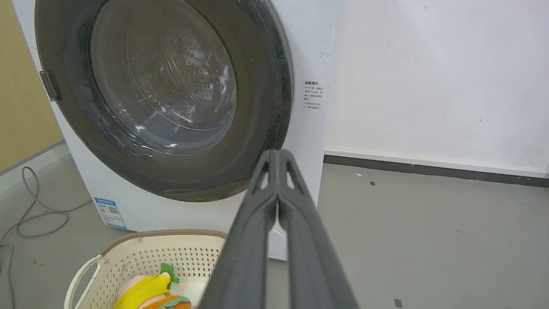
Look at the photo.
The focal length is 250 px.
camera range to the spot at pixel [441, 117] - 85.8 cm
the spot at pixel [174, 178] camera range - 51.3 cm
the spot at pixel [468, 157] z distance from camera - 91.6 cm
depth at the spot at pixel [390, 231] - 75.3 cm
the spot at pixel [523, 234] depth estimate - 72.8 cm
